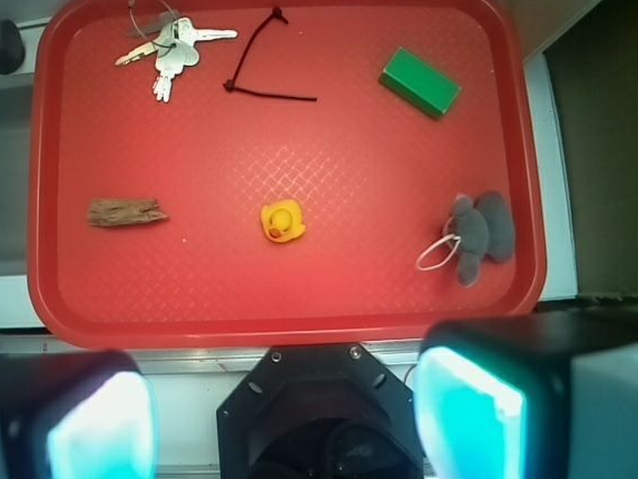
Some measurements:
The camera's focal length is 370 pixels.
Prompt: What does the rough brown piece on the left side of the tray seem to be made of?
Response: Wood or bark

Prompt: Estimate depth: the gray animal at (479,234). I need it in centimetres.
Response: ~30.4 centimeters

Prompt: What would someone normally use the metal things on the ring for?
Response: They are normally used for opening and closing locks.

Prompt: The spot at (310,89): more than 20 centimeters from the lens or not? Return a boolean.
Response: true

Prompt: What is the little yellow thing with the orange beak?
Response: A toy duck

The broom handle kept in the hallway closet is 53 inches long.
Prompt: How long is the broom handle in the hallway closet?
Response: The broom handle is 53 inches long.

